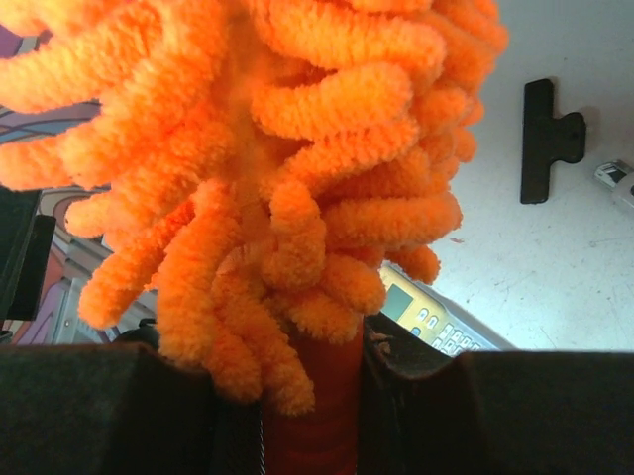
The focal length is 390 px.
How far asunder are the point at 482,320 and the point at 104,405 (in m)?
0.352

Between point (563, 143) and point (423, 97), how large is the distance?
0.301 meters

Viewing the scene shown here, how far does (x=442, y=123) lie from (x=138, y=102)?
2.00 inches

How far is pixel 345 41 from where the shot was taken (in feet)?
0.197

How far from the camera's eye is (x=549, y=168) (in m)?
0.314

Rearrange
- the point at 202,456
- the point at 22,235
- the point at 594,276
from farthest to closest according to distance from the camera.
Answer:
the point at 594,276
the point at 22,235
the point at 202,456

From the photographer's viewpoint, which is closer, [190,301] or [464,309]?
[190,301]

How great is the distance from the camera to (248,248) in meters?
0.074

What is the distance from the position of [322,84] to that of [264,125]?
1.2cm

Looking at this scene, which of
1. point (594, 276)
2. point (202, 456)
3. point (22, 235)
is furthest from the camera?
point (594, 276)

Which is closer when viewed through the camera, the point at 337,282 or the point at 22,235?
the point at 337,282

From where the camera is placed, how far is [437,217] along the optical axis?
0.237ft

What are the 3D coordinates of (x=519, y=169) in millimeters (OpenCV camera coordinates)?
(172, -61, 329)

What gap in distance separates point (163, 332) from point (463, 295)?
1.067 feet

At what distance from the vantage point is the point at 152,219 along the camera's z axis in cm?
6.3

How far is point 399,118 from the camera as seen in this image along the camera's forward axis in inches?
2.42

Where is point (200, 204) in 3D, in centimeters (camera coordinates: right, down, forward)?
(-2.1, -0.7, 7.2)

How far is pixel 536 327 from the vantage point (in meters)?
0.321

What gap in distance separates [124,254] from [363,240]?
4.4 cm

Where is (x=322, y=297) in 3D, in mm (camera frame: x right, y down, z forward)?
(1, 11, 75)

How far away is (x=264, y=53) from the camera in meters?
0.064

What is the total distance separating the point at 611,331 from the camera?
0.983ft

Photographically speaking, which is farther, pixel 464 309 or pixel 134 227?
pixel 464 309
